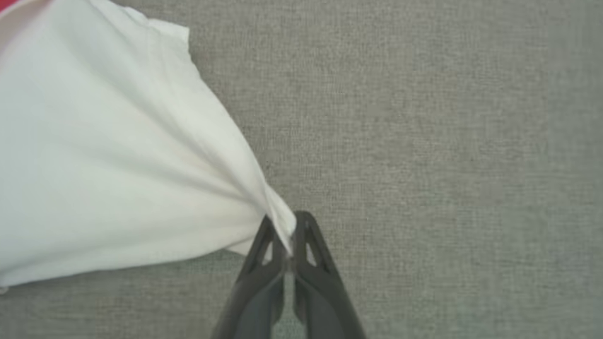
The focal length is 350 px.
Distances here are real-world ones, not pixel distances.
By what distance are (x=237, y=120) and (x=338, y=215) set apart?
2.50 inches

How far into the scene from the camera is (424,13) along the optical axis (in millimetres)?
191

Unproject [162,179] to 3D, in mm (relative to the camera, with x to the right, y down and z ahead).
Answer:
(-56, 4, 136)

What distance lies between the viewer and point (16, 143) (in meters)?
0.14

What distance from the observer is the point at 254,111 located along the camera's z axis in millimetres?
163

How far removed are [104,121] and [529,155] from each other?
19.6 cm

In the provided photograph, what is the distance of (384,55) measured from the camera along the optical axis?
0.18 metres

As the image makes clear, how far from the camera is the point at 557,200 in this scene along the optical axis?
0.17m

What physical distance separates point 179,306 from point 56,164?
7.7cm

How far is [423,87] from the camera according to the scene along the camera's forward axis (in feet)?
0.58

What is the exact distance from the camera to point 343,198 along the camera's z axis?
0.16m

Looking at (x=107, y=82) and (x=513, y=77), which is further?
(x=513, y=77)

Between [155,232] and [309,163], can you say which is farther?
[309,163]

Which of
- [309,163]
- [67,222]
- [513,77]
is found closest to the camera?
[67,222]

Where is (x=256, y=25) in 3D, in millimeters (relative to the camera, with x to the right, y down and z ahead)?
(-23, -72, 176)

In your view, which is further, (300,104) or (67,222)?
(300,104)

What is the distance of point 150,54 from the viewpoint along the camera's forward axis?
5.50 inches

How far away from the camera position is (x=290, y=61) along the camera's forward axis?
0.565ft

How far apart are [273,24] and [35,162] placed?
0.412 ft

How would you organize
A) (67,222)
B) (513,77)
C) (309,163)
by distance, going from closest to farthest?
(67,222) < (309,163) < (513,77)

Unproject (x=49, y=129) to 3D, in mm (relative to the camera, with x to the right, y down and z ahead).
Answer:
(-105, -17, 137)

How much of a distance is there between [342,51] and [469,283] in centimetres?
12.3
